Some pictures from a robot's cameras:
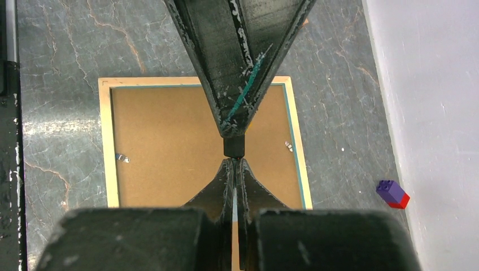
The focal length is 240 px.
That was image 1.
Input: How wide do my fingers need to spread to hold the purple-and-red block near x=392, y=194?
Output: 44 mm
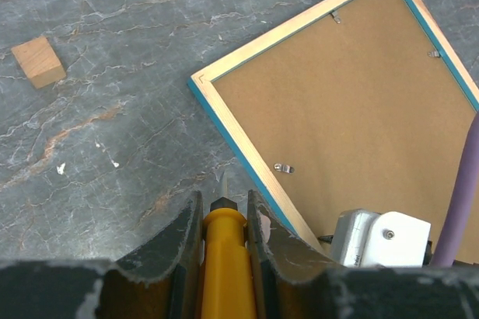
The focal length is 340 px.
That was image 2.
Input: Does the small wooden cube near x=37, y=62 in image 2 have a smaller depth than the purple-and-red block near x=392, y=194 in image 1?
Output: yes
